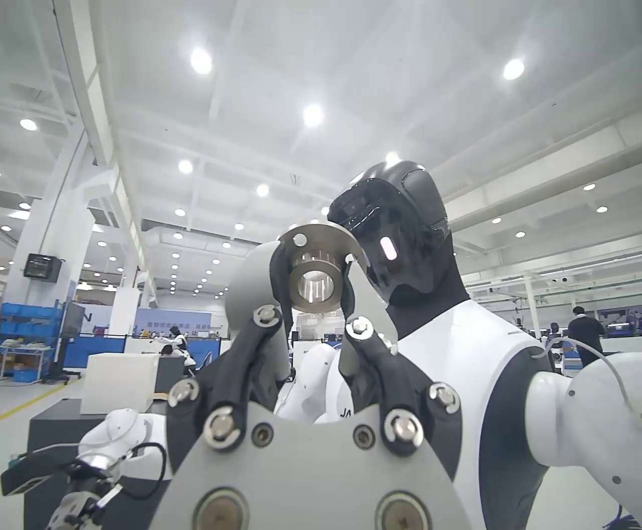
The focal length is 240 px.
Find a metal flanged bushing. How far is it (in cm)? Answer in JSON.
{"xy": [317, 249], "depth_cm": 12.9}
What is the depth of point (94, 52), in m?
3.407
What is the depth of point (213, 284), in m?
8.057
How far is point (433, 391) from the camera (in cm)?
7.3
